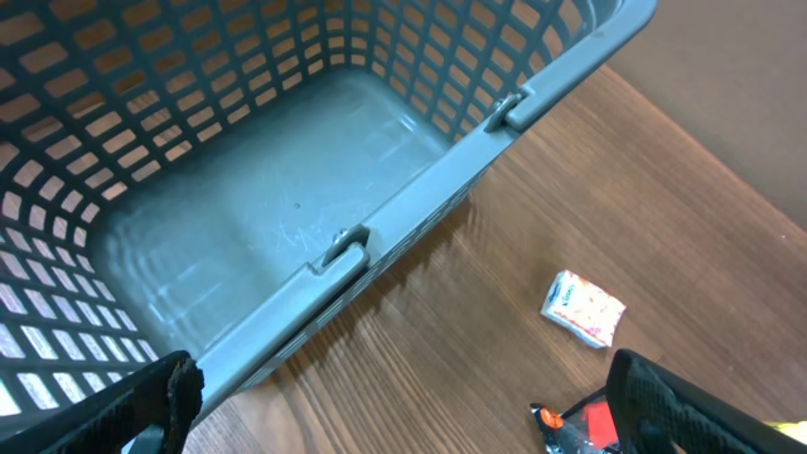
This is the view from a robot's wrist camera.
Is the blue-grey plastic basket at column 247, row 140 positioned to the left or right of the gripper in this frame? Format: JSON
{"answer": "left"}
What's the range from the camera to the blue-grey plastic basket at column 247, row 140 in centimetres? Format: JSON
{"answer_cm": 44.7}
